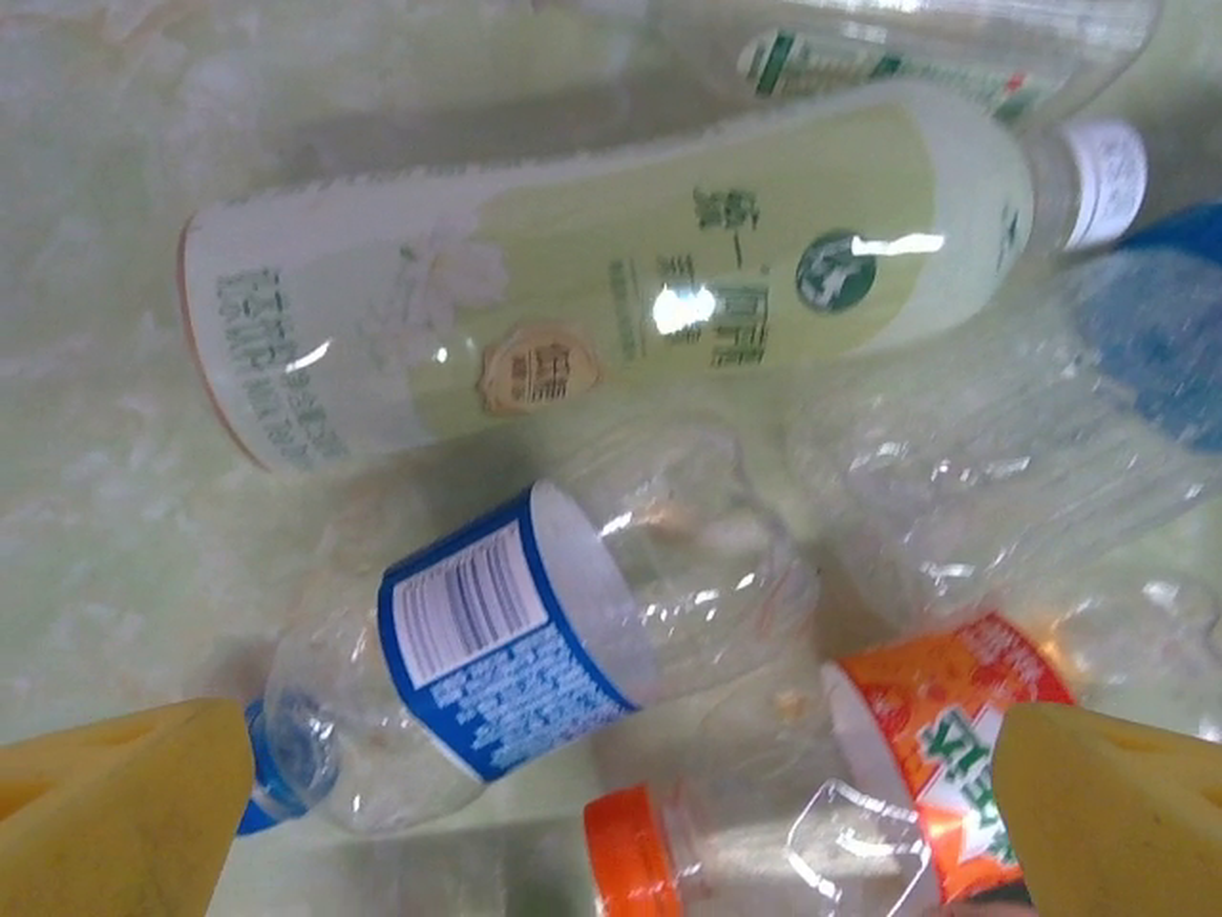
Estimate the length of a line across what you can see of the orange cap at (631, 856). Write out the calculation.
Real span ≈ 1.9 cm
Edges: (590, 865), (668, 849)
Span in the image = √((668 − 590)² + (865 − 849)²) = 80 px
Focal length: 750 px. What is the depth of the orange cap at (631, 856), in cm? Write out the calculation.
Distance from the camera = focal length × real span ÷ span in the image = 750 × 1.9 ÷ 80 = 17.8 cm
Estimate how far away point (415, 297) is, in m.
0.151
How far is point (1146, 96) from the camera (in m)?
0.218
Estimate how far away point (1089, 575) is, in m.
0.215
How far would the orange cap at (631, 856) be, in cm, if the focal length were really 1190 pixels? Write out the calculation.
Distance from the camera = focal length × real span ÷ span in the image = 1190 × 1.9 ÷ 80 = 28.3 cm
